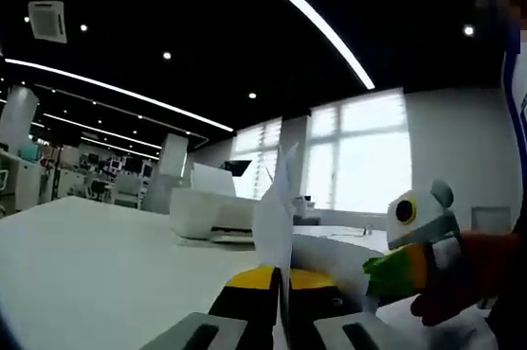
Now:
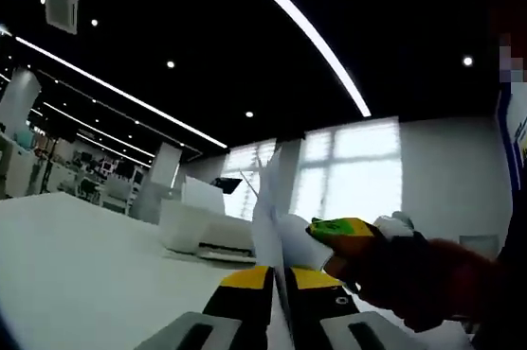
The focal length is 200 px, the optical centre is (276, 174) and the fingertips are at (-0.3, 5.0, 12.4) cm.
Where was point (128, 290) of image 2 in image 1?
[140, 283]
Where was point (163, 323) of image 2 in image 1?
[169, 323]
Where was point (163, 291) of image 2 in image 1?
[176, 281]
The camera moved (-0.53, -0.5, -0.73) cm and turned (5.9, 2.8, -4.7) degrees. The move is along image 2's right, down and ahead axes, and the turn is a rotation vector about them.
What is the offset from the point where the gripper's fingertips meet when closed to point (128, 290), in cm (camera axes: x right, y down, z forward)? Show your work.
In image 1: (140, 283)
Lens distortion: too large to triangulate
Depth by eye: about 17.4 cm
Right of the camera: about -19.5 cm
Down from the camera: about 15.3 cm
Offset = (right, down, depth) - fingertips = (-19.5, 15.3, 17.4) - (-0.3, 5.0, 12.4) = (-19.2, 10.3, 5.0) cm
Is that point where the fingertips would close? no
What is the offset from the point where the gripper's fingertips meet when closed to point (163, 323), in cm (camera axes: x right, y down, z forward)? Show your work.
In image 1: (169, 323)
Lens distortion: too large to triangulate
Depth by eye: about 14.3 cm
Right of the camera: about -12.1 cm
Down from the camera: about 15.9 cm
Offset = (right, down, depth) - fingertips = (-12.1, 15.9, 14.3) - (-0.3, 5.0, 12.4) = (-11.8, 10.9, 1.9) cm
Is that point where the fingertips would close? no
